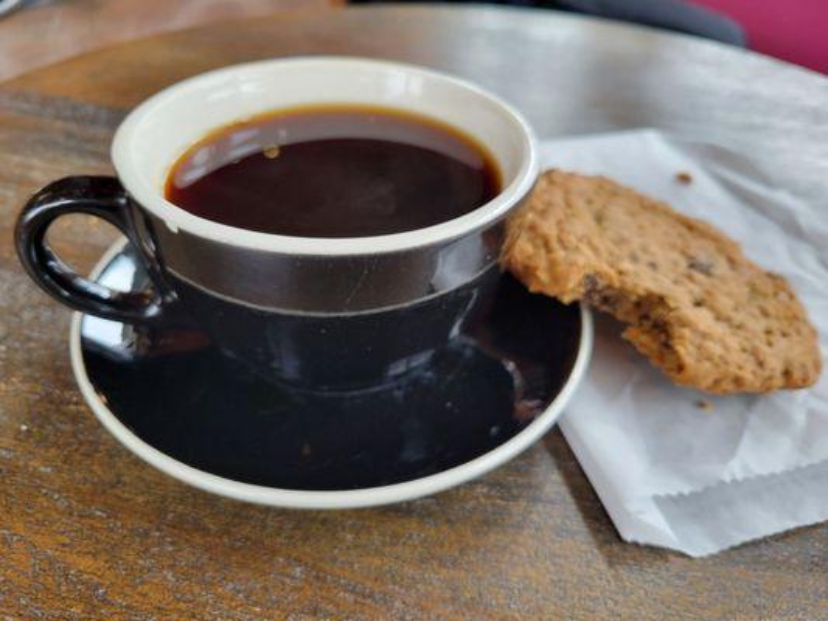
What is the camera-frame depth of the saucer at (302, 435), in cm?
17.5
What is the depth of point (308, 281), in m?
0.169
